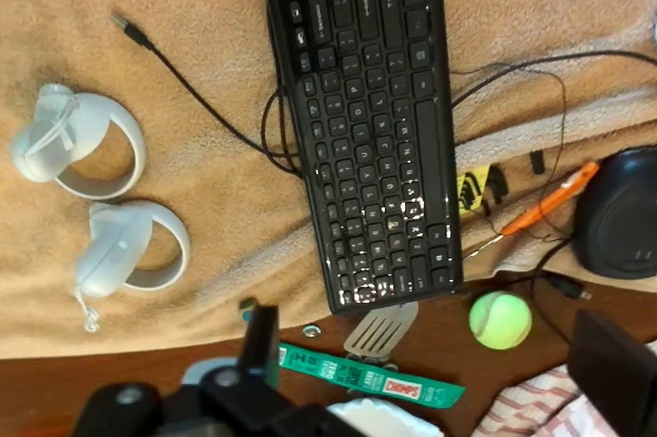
breadth of the tennis ball: 66 millimeters
